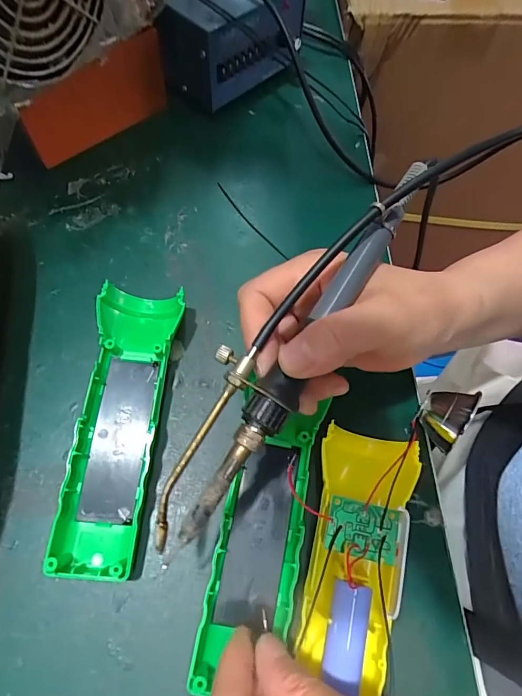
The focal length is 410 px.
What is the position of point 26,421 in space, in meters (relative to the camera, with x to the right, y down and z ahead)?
(-0.142, 0.045, 0.248)

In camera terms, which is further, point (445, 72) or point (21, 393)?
point (445, 72)

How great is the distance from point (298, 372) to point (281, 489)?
9.4 cm

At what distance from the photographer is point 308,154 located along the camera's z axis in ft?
1.165

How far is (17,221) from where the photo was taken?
308 mm

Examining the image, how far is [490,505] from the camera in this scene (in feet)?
0.922

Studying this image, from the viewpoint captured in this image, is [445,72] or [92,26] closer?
[92,26]

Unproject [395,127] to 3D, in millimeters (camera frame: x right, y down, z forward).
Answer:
(163, -267, 496)

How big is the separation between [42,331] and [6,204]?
4.55 inches

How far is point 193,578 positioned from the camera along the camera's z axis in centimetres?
21.8

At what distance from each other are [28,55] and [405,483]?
1.104 feet

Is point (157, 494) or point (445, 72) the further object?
point (445, 72)

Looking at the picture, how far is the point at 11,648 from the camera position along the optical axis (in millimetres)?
202

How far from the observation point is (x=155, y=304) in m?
0.277

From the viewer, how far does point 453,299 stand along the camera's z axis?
0.204 m

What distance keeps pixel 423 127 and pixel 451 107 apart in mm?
36

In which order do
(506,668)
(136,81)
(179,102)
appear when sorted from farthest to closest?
(179,102)
(136,81)
(506,668)

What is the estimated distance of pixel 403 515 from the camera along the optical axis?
0.210 m

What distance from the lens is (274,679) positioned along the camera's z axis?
0.166 metres

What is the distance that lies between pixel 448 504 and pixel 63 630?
253mm

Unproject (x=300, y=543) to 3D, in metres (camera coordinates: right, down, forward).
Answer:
(0.020, 0.100, 0.210)

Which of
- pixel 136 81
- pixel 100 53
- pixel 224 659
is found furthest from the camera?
pixel 136 81

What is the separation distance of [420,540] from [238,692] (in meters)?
0.127
